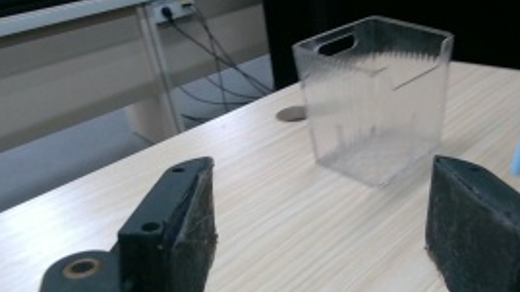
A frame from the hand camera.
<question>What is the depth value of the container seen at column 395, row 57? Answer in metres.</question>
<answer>I'd estimate 0.396 metres.</answer>
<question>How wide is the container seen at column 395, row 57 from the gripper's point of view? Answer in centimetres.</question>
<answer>Approximately 12.5 centimetres.</answer>
